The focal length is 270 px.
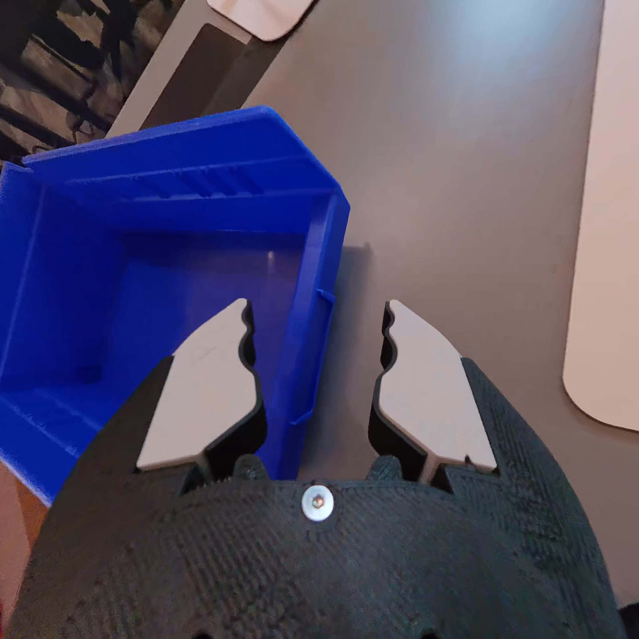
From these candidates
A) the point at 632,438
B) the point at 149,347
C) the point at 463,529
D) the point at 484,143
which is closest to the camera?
the point at 463,529

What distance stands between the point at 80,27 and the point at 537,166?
2.503 meters

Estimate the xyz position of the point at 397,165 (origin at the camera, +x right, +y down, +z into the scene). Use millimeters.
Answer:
(57, -112, 195)

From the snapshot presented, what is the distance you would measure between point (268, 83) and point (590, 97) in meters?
0.250

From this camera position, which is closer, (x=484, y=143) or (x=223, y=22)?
(x=484, y=143)

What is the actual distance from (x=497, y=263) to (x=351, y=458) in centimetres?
15.7

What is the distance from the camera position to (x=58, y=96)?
1241mm

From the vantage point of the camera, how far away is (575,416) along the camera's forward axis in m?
0.140

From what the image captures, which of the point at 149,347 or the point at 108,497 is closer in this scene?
the point at 108,497

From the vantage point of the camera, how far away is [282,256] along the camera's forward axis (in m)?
0.225

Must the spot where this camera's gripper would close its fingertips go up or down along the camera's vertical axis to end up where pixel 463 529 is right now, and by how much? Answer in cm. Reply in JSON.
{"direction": "down", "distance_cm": 4.5}

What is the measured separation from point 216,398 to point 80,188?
27.8 centimetres

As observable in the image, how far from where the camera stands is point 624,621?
0.395 feet

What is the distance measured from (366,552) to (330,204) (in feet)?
0.507

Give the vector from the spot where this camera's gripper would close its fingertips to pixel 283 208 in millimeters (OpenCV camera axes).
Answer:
(-25, -69, 45)

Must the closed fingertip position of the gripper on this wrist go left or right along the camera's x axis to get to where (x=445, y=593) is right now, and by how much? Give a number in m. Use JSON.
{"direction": "right", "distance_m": 0.019}

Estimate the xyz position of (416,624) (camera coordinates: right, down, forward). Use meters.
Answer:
(0.013, 0.042, 0.037)

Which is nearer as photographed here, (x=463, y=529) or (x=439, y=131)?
(x=463, y=529)

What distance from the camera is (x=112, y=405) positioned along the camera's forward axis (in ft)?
0.841

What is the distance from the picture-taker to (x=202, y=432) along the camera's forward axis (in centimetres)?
6.6

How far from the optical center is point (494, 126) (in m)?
0.171

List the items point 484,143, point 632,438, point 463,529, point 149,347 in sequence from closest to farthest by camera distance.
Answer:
point 463,529 → point 632,438 → point 484,143 → point 149,347

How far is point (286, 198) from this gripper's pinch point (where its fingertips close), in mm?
79

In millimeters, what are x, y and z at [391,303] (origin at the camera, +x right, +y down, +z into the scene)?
(32, -7, 121)

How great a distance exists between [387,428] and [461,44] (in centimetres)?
26.1

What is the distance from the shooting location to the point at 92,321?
0.297 meters

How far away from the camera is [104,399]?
0.268 metres
